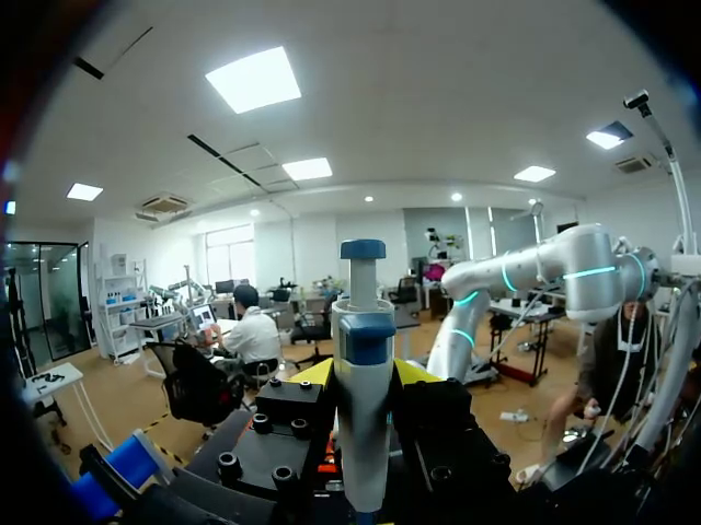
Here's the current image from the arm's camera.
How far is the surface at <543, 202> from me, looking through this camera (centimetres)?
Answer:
425.9cm
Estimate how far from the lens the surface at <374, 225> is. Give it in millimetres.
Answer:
5198mm
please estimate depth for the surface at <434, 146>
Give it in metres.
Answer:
2.476m
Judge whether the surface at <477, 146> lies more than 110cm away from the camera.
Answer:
Yes
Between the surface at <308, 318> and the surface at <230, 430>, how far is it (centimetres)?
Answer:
307.1cm
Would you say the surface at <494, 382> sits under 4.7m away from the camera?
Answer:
Yes
